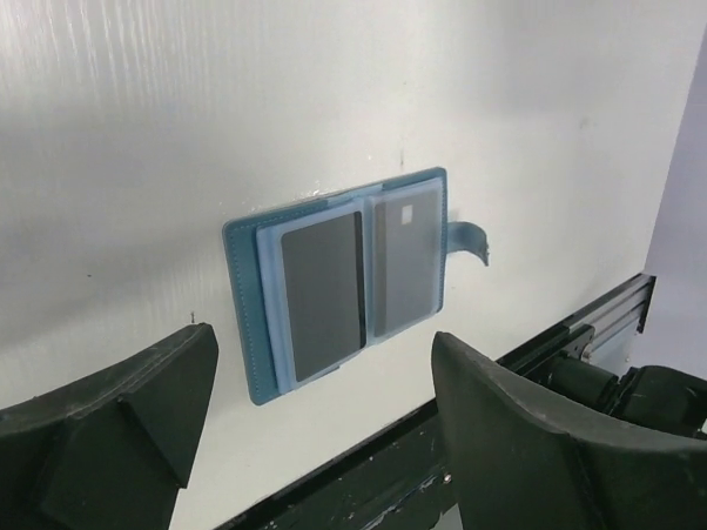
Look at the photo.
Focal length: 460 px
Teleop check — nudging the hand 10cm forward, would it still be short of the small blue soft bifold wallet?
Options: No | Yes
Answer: No
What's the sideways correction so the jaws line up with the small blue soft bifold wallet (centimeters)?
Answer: 0.3cm right
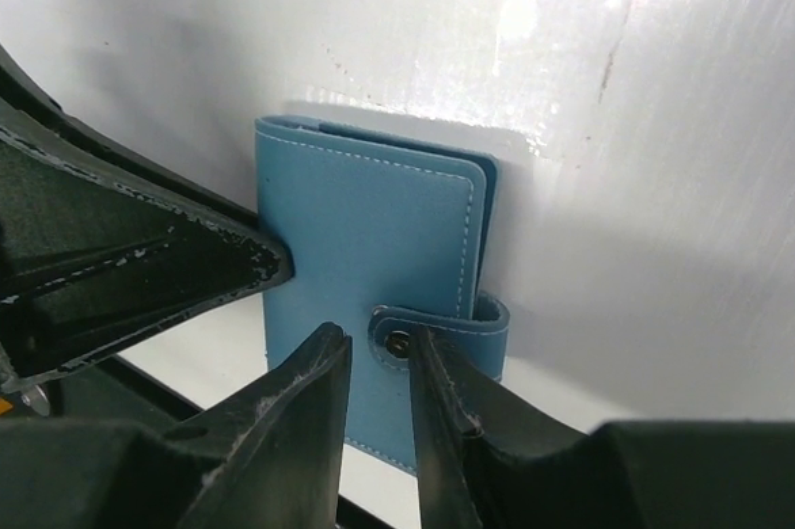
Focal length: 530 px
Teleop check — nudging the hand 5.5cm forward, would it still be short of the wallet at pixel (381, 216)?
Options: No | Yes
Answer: No
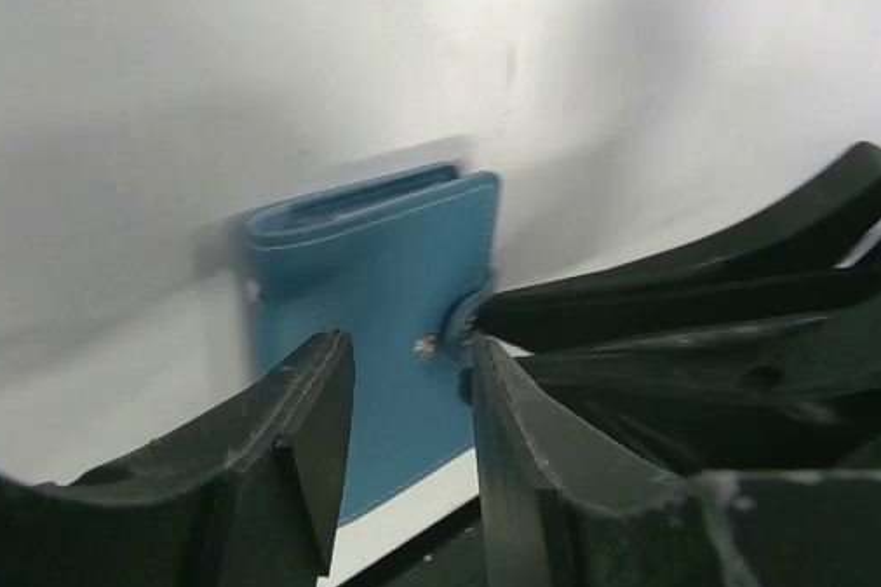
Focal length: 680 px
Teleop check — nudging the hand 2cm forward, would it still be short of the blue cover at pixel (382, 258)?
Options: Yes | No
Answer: Yes
